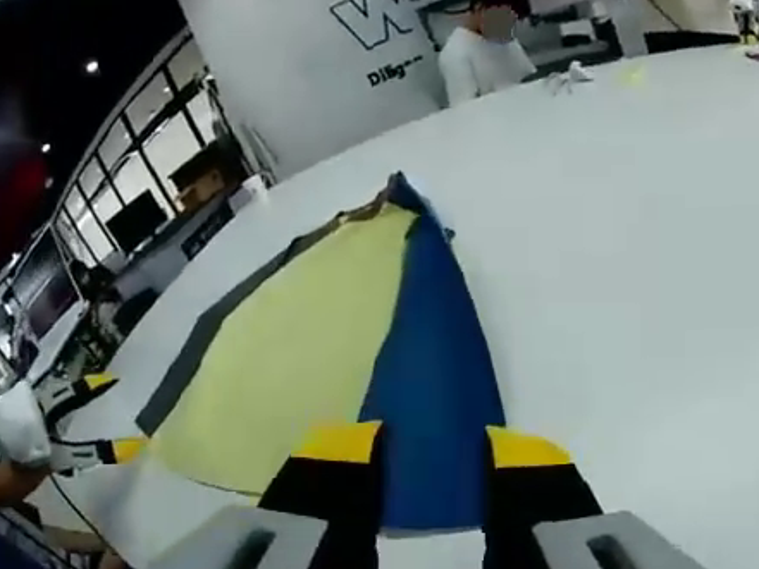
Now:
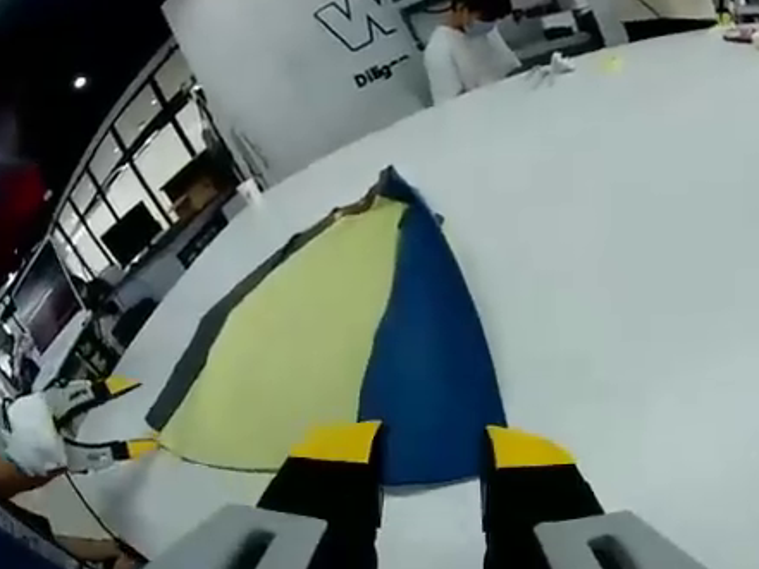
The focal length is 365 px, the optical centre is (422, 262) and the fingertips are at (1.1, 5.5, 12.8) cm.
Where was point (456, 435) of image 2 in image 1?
[459, 450]
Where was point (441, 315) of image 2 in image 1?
[446, 330]
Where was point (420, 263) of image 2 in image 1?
[427, 276]
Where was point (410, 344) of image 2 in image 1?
[414, 357]
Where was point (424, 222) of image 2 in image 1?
[432, 234]
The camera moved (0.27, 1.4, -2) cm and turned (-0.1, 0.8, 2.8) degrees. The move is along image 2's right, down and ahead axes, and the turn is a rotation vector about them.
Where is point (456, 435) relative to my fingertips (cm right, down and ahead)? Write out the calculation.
Same point in image 1: (459, 450)
Lens distortion: too large to triangulate
Depth by eye: about 19.1 cm
Right of the camera: about 2.0 cm
Down from the camera: about 9.9 cm
From the fingertips = (right, down, depth) - fingertips = (2.0, 9.9, 19.1) - (1.1, 5.5, 12.8) = (0.9, 4.4, 6.3) cm
Between the fingers? no
